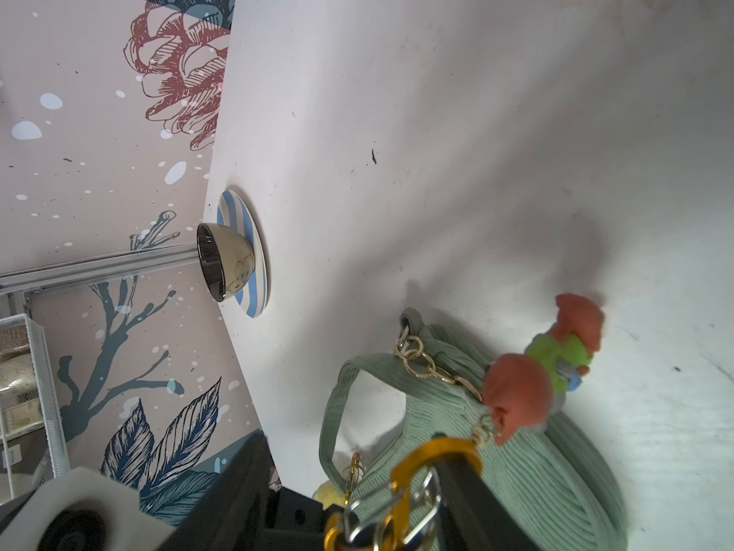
range to the surface at column 326, row 143 - 28.6 centimeters
lens-to-surface at column 488, row 258 distance - 19.5 centimeters
additional distance the surface at column 140, row 341 beyond the surface at column 680, row 66 - 56.1 centimeters
camera-to-surface at column 413, row 215 distance - 23.0 centimeters
